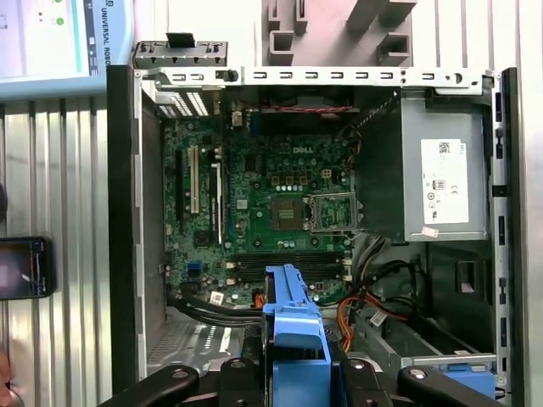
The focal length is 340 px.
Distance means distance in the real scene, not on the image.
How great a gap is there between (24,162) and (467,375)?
1.849 ft

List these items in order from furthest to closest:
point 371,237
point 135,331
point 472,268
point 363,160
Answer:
point 371,237 → point 363,160 → point 472,268 → point 135,331

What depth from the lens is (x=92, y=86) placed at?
0.409m

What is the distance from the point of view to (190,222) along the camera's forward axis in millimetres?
434

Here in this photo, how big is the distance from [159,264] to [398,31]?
0.447 metres

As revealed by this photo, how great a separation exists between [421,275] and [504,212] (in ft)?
0.595

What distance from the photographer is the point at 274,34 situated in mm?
414

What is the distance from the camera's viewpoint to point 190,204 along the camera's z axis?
430 mm

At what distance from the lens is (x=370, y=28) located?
0.458m

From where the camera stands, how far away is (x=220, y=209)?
36.7 centimetres

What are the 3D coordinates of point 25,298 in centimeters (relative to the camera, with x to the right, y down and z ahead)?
(-31.9, 11.7, 42.9)

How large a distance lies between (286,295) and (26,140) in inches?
17.73

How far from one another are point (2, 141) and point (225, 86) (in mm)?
351

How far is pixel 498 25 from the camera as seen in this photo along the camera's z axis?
0.474 metres

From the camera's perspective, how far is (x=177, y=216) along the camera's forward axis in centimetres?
42.7

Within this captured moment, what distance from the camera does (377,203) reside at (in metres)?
0.369

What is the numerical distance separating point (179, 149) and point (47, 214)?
200mm

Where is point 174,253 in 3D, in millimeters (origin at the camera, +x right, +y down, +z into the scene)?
(-125, 59, 431)

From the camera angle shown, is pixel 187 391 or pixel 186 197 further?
pixel 186 197

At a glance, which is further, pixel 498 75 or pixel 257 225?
pixel 257 225

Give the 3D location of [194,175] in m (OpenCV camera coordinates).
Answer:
(-0.097, -0.041, 0.424)

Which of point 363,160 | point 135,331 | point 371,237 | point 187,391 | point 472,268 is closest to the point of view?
point 187,391
